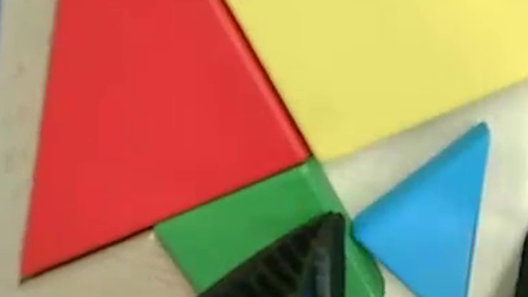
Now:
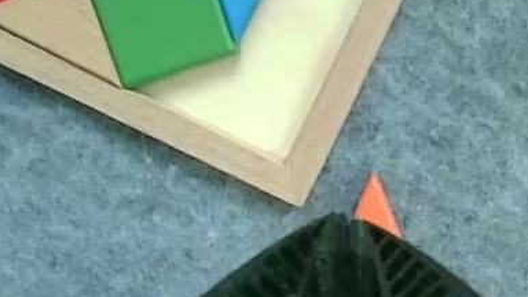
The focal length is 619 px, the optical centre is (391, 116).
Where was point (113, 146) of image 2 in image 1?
out of view
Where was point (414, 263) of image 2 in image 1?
on the gripper
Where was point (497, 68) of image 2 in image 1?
out of view
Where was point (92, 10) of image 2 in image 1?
[176, 267]
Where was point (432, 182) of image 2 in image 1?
out of view
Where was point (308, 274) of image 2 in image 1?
on the gripper
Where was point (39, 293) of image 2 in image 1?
out of view
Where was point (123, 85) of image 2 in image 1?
out of view
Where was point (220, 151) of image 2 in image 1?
out of view
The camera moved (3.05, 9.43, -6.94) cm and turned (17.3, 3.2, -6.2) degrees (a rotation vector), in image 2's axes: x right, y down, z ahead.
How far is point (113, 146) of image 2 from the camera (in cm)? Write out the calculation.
Same point in image 1: out of view, so can't triangulate
Estimated depth ~ 19.3 cm
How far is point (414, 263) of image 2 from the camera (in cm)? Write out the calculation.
Same point in image 1: it moves with the camera, so can't triangulate
Estimated depth ~ 11.1 cm
